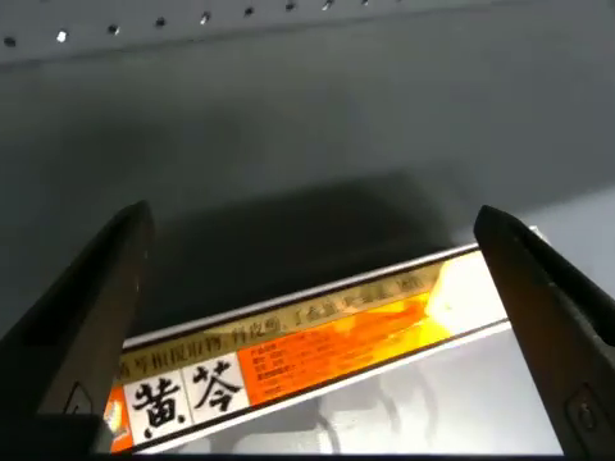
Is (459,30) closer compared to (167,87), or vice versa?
(167,87)

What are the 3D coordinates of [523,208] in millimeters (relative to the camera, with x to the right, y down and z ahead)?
(115, -12, 231)

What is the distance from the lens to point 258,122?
225mm

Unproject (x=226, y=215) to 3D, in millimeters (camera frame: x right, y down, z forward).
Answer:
(-40, -7, 204)

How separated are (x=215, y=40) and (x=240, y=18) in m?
0.019

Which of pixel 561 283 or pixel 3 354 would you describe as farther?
pixel 561 283

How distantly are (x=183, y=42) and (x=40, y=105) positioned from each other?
3.28 inches

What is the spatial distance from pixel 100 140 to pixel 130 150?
1.6 centimetres

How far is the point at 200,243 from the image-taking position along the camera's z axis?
197 millimetres

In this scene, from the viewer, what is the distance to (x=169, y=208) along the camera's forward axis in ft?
0.654

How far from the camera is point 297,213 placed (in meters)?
0.210

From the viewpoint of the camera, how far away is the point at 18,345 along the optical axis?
0.240ft

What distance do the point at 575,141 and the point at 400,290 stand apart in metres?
0.178

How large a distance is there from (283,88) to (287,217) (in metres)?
0.077

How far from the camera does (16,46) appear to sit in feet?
0.679

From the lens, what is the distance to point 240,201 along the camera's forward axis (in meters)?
0.207

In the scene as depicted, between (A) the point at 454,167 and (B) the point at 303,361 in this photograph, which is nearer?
(B) the point at 303,361

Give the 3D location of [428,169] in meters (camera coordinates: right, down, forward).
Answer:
(0.065, -0.033, 0.232)

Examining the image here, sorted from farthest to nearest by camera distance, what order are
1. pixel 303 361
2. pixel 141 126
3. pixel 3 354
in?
pixel 141 126 → pixel 303 361 → pixel 3 354

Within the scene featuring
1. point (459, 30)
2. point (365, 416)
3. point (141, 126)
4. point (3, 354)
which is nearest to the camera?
point (3, 354)

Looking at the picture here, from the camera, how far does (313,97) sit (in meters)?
0.237

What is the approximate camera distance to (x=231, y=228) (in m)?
0.202

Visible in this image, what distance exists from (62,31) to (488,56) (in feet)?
0.810
